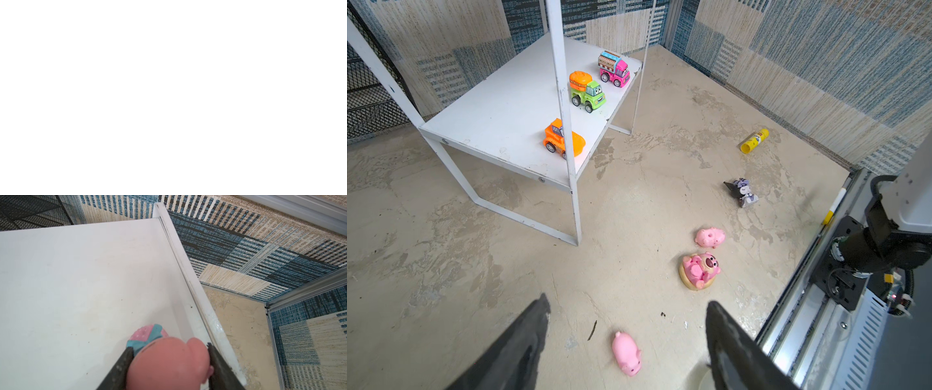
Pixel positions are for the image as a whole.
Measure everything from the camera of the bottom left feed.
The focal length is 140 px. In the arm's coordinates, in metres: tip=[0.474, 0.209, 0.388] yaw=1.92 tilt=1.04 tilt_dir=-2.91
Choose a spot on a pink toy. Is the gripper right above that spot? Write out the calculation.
Pink toy: at (166, 371)
Spot straight below the gripper: (168, 356)
Gap right in the image: about -0.006 m
Gap up in the image: about -0.008 m
Image right, in the arm's axes = (cos(yaw), sin(yaw)) = (cos(1.92), sin(1.92)) = (-0.342, 0.940)
Image up, in the arm's axes = (-sin(yaw), cos(yaw)) = (-0.940, -0.342)
Move = gap right * image right + gap up * image up = -0.006 * (-0.342, 0.940) + (-0.008) * (-0.940, -0.342) = (0.010, -0.003) m
Goal = tip + move = (0.474, 0.209) + (0.010, -0.003) = (0.484, 0.206) m
Length of the move = sqrt(0.010^2 + (-0.003)^2) = 0.010 m
Lined up (within 0.02 m)? 0.010 < 0.02, so yes
